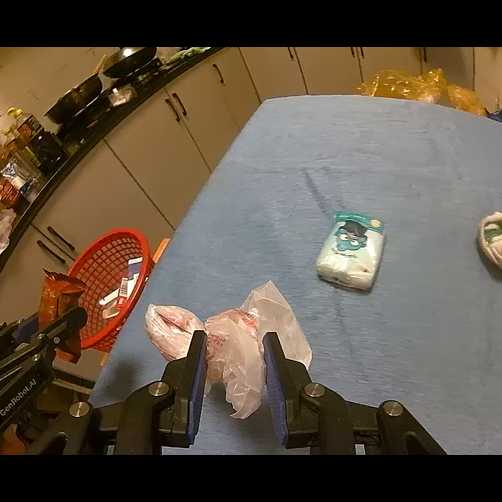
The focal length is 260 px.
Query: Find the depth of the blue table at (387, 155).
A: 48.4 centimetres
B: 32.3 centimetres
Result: B
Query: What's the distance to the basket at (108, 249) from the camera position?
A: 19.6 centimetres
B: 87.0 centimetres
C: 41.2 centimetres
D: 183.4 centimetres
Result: C
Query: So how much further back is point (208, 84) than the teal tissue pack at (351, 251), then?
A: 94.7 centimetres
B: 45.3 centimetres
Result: A
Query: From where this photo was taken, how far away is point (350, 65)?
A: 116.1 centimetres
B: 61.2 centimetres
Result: A
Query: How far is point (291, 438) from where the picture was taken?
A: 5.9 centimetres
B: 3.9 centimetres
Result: A
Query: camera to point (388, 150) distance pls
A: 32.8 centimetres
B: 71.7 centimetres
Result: A
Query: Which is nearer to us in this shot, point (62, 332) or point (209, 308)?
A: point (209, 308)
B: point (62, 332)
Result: B
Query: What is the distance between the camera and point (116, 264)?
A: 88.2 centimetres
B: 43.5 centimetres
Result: B
